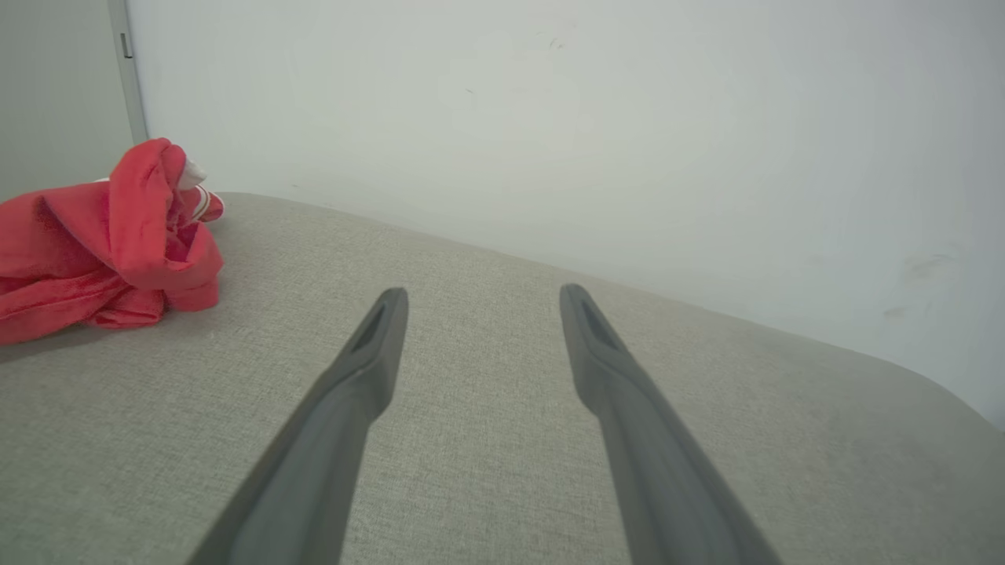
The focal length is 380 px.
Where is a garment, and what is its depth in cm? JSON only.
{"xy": [110, 242], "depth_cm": 21.3}
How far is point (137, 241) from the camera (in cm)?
21.3
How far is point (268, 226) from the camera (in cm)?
41.4
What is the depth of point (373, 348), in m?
0.084
